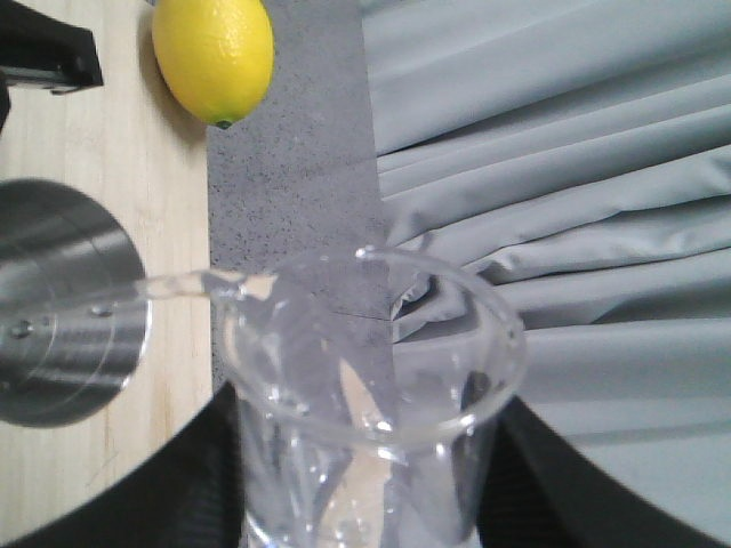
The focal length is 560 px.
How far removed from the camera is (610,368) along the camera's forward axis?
55.9cm

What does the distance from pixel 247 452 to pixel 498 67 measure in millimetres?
617

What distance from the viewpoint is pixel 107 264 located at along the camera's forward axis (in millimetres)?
121

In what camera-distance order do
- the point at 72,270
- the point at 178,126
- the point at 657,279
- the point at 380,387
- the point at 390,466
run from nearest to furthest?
1. the point at 390,466
2. the point at 72,270
3. the point at 380,387
4. the point at 178,126
5. the point at 657,279

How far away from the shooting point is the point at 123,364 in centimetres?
12.0

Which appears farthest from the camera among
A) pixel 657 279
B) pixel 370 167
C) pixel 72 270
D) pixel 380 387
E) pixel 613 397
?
pixel 370 167

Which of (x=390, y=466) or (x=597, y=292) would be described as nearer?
(x=390, y=466)

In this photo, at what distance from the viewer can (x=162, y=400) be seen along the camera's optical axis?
28.1cm

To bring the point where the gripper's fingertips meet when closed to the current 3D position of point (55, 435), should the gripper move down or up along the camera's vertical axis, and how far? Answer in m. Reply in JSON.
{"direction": "down", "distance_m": 0.038}

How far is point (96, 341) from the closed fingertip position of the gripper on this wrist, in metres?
0.06

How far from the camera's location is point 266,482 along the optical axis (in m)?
0.09

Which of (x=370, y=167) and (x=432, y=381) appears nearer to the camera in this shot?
(x=432, y=381)

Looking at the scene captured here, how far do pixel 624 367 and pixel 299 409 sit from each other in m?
0.52

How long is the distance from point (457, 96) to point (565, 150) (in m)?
0.15

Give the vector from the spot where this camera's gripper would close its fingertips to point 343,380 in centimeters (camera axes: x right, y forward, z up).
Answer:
(-0.7, 0.9, 0.5)

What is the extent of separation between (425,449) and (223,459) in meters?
0.03

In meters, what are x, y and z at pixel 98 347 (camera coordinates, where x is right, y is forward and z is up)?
(-0.058, 0.121, -0.018)

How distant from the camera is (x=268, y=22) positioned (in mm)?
320

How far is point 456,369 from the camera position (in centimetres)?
13.9

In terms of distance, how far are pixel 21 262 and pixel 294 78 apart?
43.9cm

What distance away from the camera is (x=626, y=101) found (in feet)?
1.93

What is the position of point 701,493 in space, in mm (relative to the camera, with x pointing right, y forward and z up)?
(312, 528, -217)

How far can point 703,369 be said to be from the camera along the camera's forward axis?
0.54 meters

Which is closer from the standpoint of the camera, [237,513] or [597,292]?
[237,513]

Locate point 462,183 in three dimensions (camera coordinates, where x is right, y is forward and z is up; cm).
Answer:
(10.3, 62.3, 8.8)

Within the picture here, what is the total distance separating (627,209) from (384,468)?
0.54 meters

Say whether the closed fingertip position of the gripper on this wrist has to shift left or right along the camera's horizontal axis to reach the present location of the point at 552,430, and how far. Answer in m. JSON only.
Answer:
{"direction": "right", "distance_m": 0.029}
